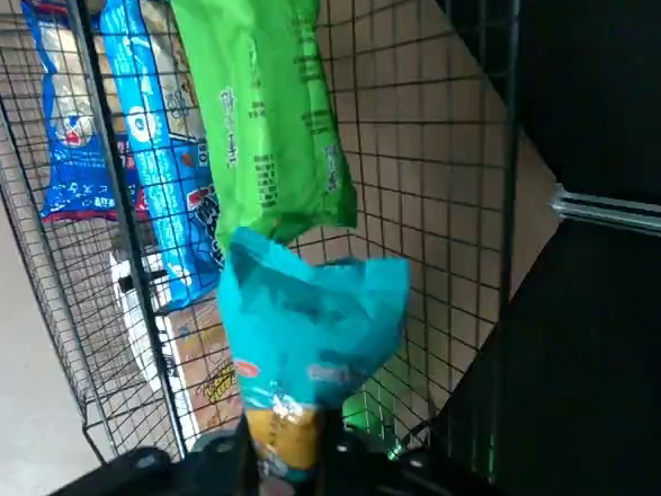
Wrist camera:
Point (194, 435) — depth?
35.8 centimeters
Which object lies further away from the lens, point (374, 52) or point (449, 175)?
point (449, 175)
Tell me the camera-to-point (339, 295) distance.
11.0 centimeters
